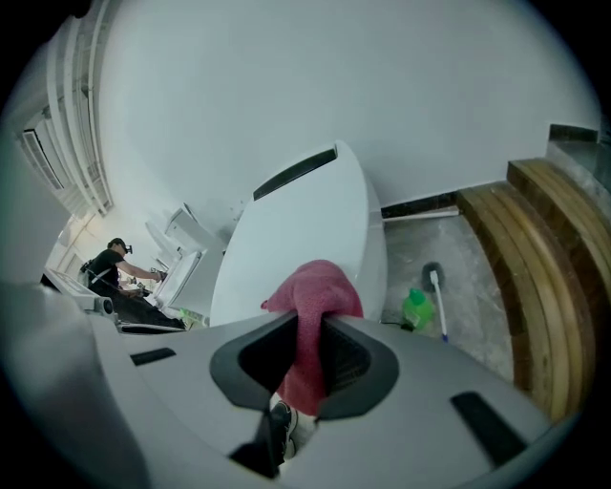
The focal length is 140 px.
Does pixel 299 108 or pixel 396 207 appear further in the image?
pixel 396 207

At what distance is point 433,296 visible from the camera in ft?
1.29

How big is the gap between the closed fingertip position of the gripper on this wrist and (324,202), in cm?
19.9

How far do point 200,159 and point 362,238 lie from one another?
1045 millimetres

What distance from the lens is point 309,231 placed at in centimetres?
24.0

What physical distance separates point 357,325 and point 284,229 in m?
0.23

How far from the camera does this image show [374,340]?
0.06 metres

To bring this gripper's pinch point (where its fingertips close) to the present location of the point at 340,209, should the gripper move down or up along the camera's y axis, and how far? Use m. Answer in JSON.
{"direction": "up", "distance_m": 0.106}

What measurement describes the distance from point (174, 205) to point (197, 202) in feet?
1.41

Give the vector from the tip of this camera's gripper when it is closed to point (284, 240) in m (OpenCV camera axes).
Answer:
(-0.035, -0.057, 0.160)

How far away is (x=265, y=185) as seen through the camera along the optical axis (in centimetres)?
42.5

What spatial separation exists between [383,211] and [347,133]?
0.43 meters

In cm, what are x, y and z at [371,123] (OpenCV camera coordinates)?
(24.8, -45.3, 43.0)

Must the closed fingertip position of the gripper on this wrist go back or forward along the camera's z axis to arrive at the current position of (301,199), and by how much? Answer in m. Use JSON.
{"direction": "forward", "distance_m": 0.199}

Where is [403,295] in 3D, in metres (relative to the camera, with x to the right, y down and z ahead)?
(0.370, 0.204, 0.473)

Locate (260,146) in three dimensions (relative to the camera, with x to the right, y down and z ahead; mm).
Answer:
(-225, -463, 605)

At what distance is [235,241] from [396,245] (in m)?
0.66

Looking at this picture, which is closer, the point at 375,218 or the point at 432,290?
the point at 375,218

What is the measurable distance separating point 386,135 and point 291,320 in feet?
2.21

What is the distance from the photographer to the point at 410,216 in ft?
2.04

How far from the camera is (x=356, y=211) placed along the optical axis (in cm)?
20.6

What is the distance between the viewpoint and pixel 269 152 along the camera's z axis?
0.62m

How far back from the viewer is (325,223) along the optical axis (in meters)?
0.23

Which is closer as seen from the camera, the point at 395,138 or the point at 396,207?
the point at 395,138

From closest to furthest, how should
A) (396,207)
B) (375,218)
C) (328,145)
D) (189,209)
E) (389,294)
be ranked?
(375,218) → (328,145) → (389,294) → (396,207) → (189,209)

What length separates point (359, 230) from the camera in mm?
186

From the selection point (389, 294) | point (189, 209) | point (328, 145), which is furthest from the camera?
point (189, 209)
